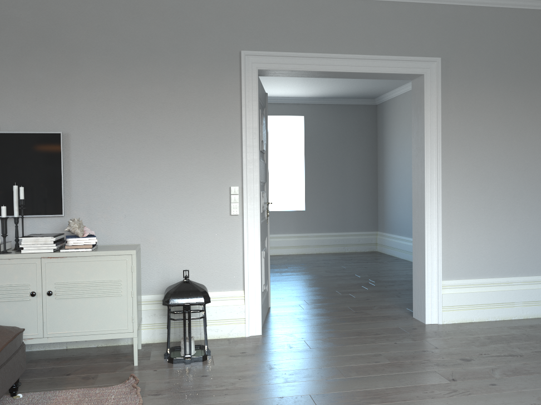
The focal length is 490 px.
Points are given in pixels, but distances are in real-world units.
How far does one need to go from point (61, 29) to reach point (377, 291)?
13.0 ft

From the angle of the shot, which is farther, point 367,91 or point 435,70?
point 367,91

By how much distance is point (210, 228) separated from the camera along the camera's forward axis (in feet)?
12.4

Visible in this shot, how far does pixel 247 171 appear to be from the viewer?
150 inches

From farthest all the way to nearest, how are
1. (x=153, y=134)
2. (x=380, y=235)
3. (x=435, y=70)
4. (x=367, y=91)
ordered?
(x=380, y=235)
(x=367, y=91)
(x=435, y=70)
(x=153, y=134)

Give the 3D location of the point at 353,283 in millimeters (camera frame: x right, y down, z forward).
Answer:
(995, 972, 5909)

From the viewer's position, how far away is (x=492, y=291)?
4.19 metres

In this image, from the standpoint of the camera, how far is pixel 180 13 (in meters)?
3.71

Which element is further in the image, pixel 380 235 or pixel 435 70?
pixel 380 235

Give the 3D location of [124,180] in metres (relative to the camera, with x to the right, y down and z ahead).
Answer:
(-1.08, -0.17, 3.66)

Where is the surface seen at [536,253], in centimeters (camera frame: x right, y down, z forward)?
(231, 44, 430)

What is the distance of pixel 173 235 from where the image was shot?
373 cm

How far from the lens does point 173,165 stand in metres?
3.72

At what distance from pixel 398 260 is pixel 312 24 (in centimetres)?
478

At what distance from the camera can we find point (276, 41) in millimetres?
3843

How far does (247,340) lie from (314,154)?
5440 mm

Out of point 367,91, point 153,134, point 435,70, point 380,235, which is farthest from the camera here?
point 380,235

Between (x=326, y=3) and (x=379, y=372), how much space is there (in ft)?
9.10

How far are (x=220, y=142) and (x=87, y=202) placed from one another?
3.53 feet

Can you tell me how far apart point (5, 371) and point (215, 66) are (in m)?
2.47

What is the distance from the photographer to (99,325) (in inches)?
124

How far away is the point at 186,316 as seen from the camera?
10.7 feet
